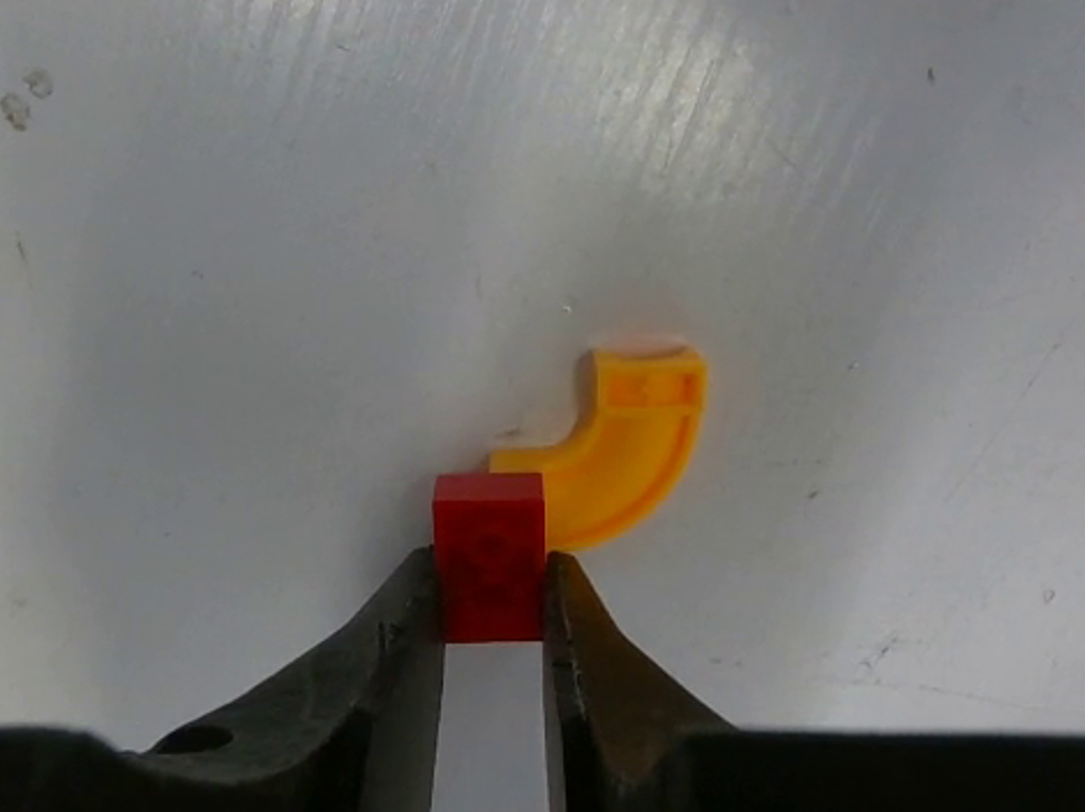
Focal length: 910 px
| the red lego at column 490, row 554 est. width | 1.6 centimetres |
| length estimate for the red lego at column 490, row 554 | 2.5 centimetres |
| the red lego at column 490, row 554 to the curved orange lego at column 624, row 446 straight line | 2.8 centimetres |
